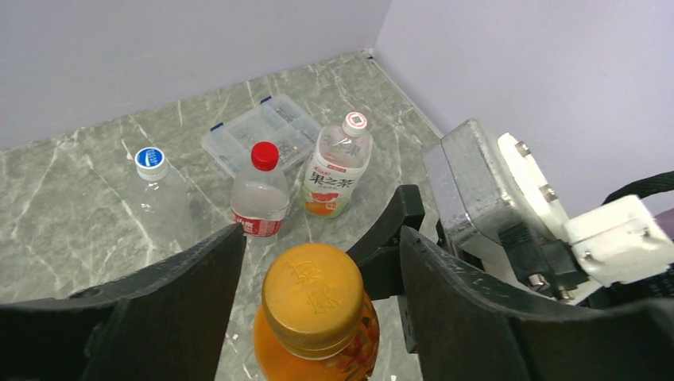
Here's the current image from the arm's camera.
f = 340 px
Is the fingertip distance to the red cap at pixel (265, 151) shorter than 40 cm? Yes or no? -> Yes
Tell me the sideways offset of the blue-capped bottle at pixel (160, 208) relative to the end effector. [cm] Answer in a sentence. -> Measured sideways from the fingers, the position of the blue-capped bottle at pixel (160, 208) is 20.8 cm to the left.
From the fingertips, how far forward (along the gripper axis) is the white-labelled bottle at pixel (261, 198)? [cm] Answer in a sentence. -> The gripper's remaining advance to be level with the white-labelled bottle at pixel (261, 198) is 19.5 cm.
How far should you strafe to line up with the orange cap at pixel (312, 286)? [cm] Answer in a sentence. -> In the left-right direction, the orange cap at pixel (312, 286) is displaced from the claw by 0.3 cm to the left.
